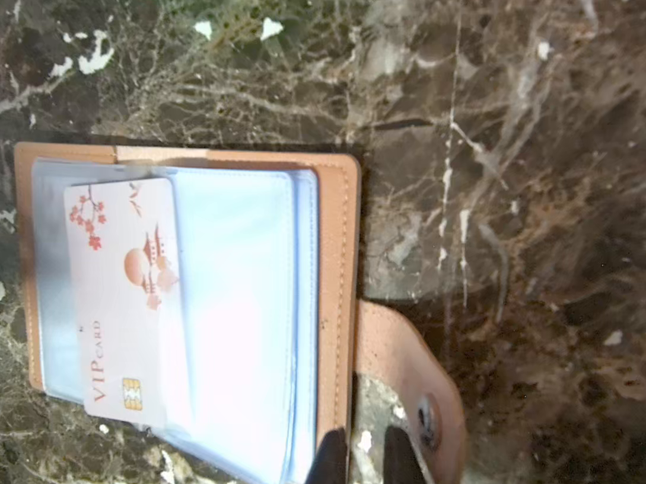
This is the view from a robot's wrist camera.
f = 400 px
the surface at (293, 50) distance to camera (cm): 13
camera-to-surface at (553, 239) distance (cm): 10
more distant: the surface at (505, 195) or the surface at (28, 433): surface at (28, 433)
